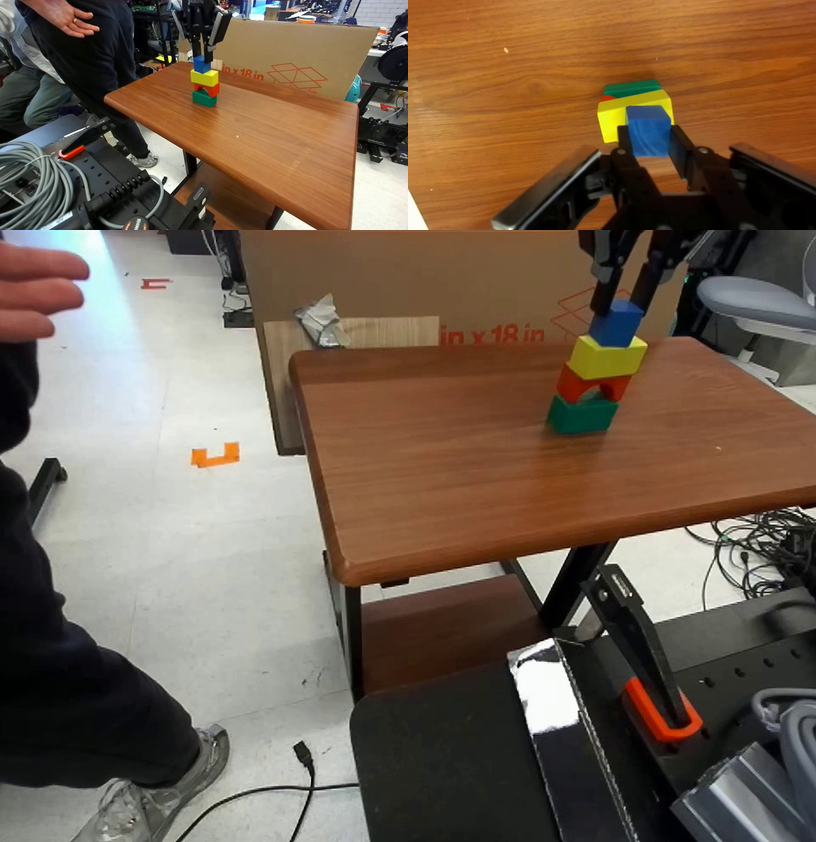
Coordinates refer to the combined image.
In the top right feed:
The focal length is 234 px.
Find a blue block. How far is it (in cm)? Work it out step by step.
Pixel: (650, 137)
Opposite edges: (628, 131), (670, 131)
Size in the image = 670 − 628 = 42 px
Actual size ≈ 2.8 cm
Depth = focal length × actual size / size in the image = 234 × 2.8 / 42 = 15.6 cm
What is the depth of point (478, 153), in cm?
30.5
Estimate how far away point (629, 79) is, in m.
0.264
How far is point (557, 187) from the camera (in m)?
0.096
